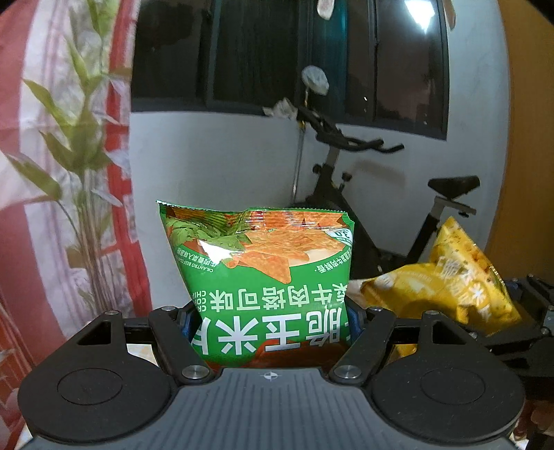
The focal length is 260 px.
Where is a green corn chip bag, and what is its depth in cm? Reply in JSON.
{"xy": [262, 277], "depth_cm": 11.0}
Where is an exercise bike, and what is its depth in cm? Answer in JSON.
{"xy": [333, 195], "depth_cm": 126.0}
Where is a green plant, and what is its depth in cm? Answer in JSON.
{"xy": [69, 138], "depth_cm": 38.7}
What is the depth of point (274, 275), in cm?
11.1
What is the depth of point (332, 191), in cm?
125.6
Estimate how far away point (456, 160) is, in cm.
99.3
